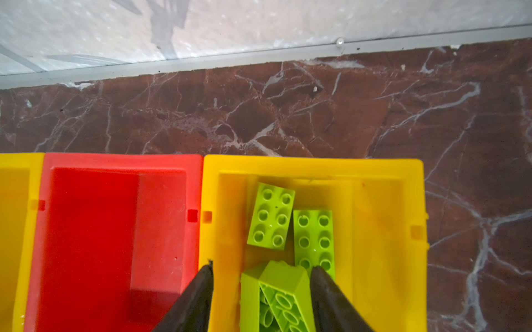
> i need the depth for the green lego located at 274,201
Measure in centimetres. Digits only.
14.1
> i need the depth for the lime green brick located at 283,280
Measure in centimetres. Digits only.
13.3
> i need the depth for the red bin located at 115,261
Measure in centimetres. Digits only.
17.9
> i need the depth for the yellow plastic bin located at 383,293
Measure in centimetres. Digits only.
11.3
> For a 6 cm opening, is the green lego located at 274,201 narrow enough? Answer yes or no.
Yes
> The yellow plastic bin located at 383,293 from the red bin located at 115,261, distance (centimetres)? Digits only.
22.3
